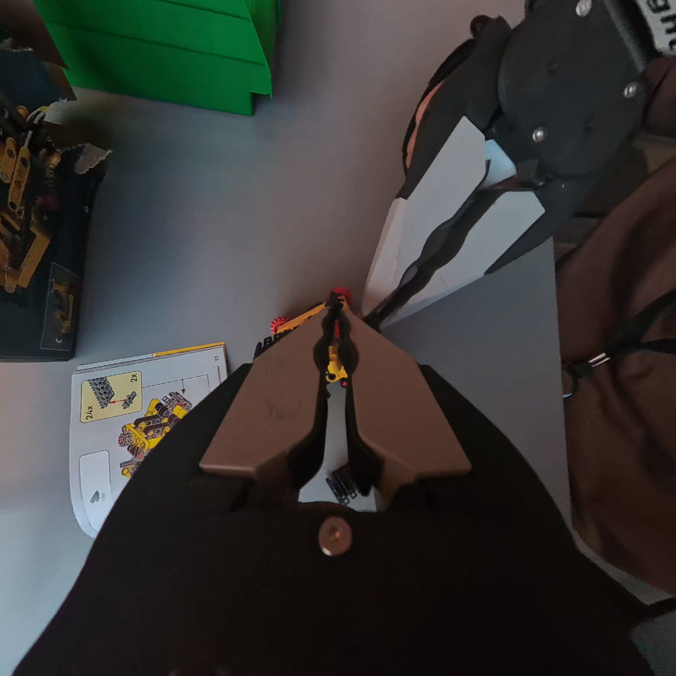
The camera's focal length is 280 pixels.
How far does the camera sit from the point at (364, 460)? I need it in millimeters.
around 71 millimetres

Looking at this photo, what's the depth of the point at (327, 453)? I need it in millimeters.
around 222 millimetres

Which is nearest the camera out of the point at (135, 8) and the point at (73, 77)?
the point at (135, 8)

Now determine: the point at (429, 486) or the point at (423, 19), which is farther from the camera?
the point at (423, 19)

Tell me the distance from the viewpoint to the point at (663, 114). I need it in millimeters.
around 275 millimetres

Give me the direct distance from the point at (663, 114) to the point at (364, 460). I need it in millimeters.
around 445 millimetres

